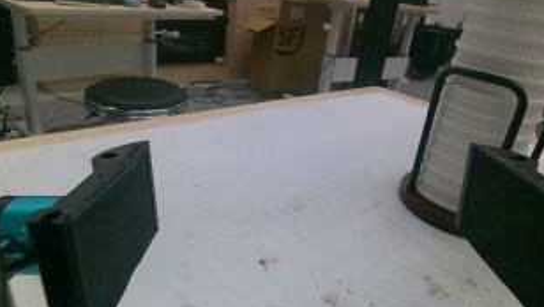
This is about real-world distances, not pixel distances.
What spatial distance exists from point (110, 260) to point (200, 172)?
0.923 feet

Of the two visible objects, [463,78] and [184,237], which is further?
[463,78]

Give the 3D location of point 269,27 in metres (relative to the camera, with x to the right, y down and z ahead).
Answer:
(-0.019, -0.835, 2.536)

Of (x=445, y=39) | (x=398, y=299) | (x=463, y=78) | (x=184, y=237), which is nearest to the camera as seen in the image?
(x=398, y=299)

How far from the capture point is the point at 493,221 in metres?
0.09

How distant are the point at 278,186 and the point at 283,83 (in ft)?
7.83

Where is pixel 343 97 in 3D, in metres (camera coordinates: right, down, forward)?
(0.124, -0.096, 0.665)

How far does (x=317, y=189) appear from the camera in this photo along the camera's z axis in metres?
0.35

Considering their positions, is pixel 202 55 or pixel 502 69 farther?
pixel 202 55

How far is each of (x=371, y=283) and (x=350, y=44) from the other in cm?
246.7

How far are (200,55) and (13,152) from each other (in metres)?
2.49

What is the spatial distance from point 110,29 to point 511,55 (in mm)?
2126

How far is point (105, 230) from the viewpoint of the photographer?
0.247ft

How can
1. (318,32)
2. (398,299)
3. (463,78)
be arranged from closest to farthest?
1. (398,299)
2. (463,78)
3. (318,32)

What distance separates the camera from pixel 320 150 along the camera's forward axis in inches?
17.22

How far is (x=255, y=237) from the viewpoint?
0.908 feet

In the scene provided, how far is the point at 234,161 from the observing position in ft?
1.26

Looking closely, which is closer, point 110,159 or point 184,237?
point 110,159

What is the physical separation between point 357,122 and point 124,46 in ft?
5.31

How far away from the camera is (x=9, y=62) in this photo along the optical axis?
81.52 inches

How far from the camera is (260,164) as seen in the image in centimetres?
38.7

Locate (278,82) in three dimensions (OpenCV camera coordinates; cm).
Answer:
(4.2, -49.4, 265.5)

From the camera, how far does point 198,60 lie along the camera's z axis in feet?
8.93
